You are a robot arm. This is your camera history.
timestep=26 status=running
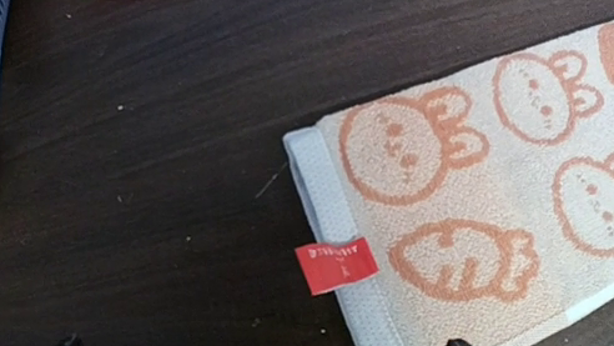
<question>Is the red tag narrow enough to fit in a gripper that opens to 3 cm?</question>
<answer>yep</answer>
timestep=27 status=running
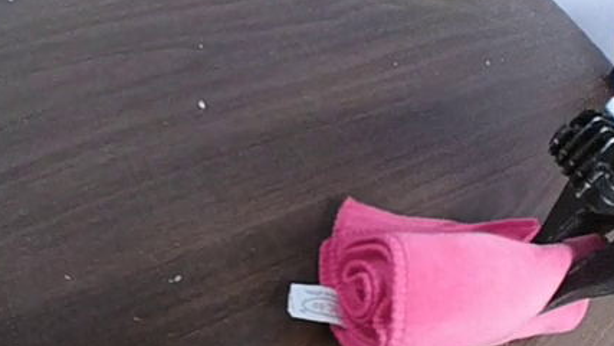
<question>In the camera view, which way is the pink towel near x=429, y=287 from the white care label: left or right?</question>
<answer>right</answer>
